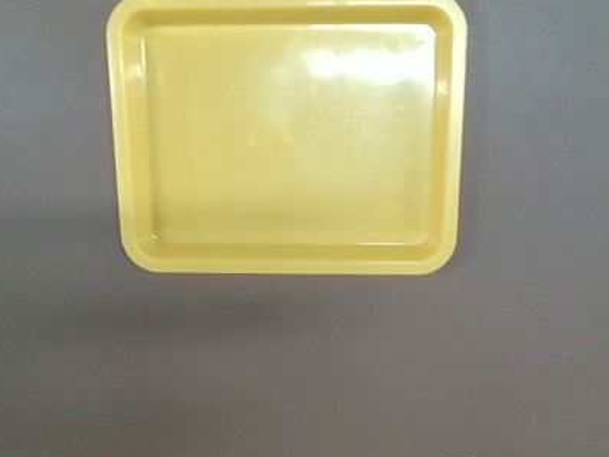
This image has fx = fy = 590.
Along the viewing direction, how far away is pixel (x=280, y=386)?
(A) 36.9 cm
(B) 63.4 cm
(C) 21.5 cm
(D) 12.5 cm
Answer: (B) 63.4 cm
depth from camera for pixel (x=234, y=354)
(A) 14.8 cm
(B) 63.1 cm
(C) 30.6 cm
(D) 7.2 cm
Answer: (B) 63.1 cm
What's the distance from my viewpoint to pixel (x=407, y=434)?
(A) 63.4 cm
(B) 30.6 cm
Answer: (A) 63.4 cm
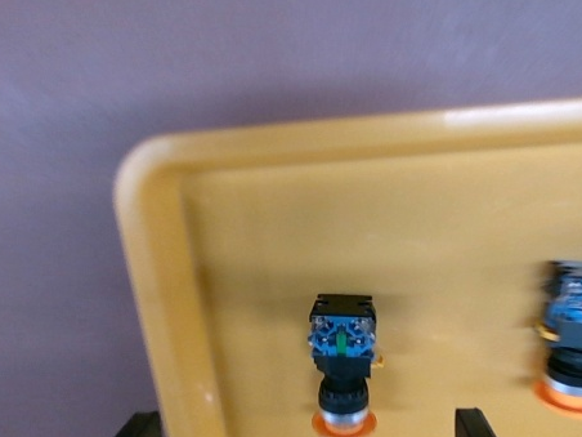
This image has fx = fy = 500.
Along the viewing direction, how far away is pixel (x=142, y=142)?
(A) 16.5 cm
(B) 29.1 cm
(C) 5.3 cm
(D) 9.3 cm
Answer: (B) 29.1 cm
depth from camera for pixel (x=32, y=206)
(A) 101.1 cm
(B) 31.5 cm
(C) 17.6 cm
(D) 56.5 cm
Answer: (B) 31.5 cm
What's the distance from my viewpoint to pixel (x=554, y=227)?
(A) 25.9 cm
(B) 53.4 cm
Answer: (A) 25.9 cm
